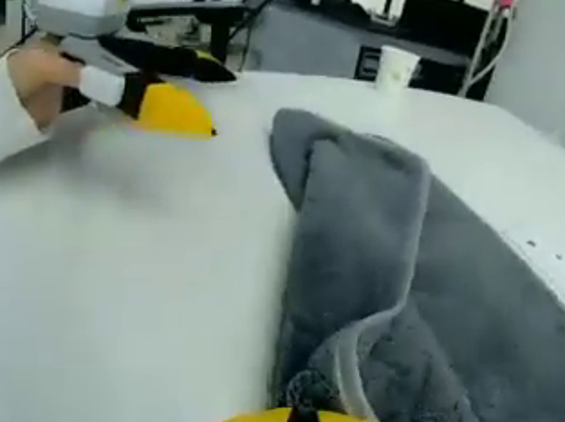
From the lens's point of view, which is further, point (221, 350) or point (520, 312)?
point (520, 312)

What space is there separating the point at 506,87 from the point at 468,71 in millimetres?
297

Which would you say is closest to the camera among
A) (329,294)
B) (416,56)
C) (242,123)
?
(329,294)

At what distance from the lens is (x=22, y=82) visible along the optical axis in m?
0.218

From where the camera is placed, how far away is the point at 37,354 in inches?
5.80

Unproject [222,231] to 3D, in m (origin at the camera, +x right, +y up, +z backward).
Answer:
(-0.039, -0.014, -0.252)

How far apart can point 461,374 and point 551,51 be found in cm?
265.6

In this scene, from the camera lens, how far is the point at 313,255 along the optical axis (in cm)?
23.1

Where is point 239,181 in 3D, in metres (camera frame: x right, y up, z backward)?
(-0.035, 0.024, -0.308)

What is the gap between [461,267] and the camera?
0.822ft

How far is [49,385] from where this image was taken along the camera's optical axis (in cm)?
13.7

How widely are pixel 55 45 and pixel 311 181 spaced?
0.226 meters

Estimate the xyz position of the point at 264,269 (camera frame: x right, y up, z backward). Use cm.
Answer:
(-1.1, -3.5, -22.9)

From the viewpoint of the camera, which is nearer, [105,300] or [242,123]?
[105,300]

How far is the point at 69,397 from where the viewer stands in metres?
0.135

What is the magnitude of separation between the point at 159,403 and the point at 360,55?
2.184 metres

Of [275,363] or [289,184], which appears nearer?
[275,363]

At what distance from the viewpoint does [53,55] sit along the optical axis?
0.222 meters

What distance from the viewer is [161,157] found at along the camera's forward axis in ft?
1.048

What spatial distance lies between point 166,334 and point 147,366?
0.021 metres

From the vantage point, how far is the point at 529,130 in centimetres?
77.4

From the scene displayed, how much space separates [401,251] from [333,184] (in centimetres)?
8.0

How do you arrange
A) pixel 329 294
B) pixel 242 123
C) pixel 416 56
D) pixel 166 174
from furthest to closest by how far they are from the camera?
pixel 416 56, pixel 242 123, pixel 166 174, pixel 329 294
